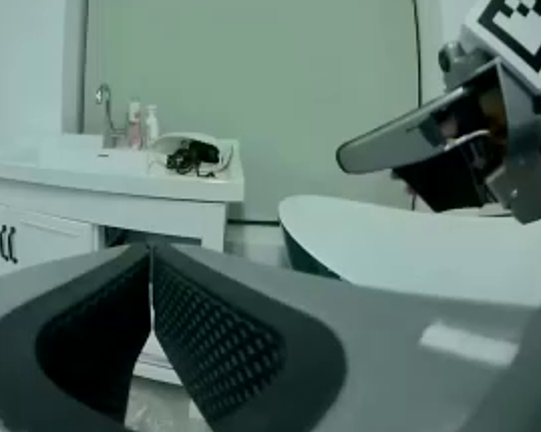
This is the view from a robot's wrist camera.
Distance of point (123, 69) from the lens? Answer: About 1135mm.
Give me the depth of point (294, 153). Answer: About 1313mm.
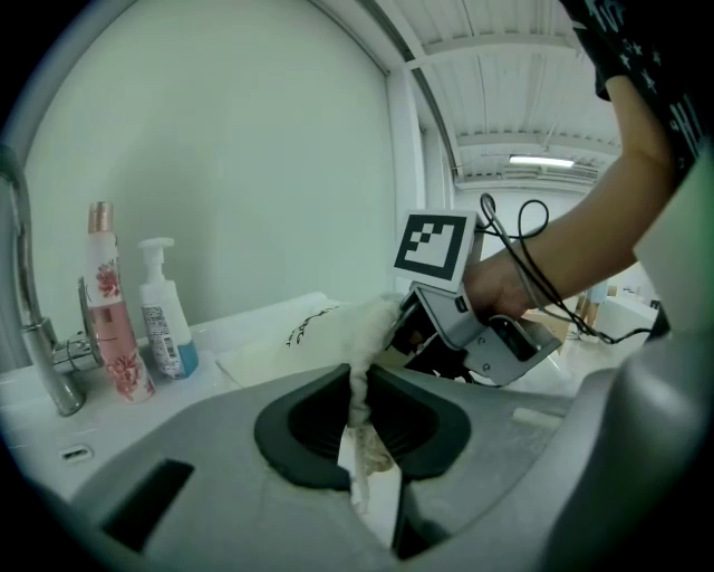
Distance of point (512, 284) from the lens? Answer: About 90mm.
Give me the depth of point (452, 187). Answer: About 2169mm.
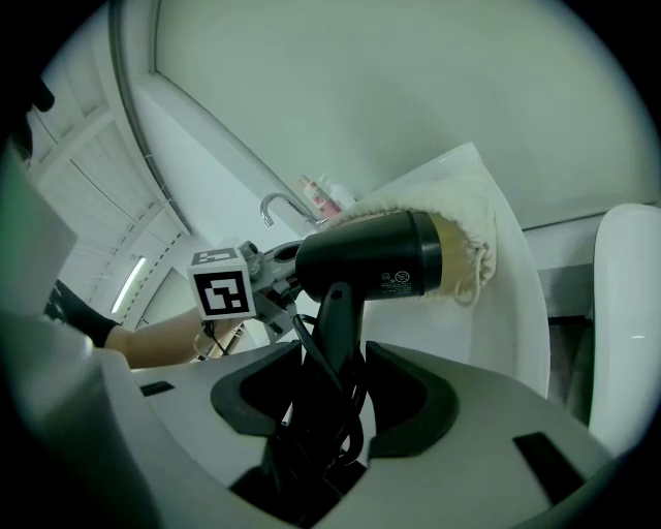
Distance of point (212, 148) from the lens? Answer: About 576mm.
Give me the depth of point (322, 187). Answer: About 406mm.
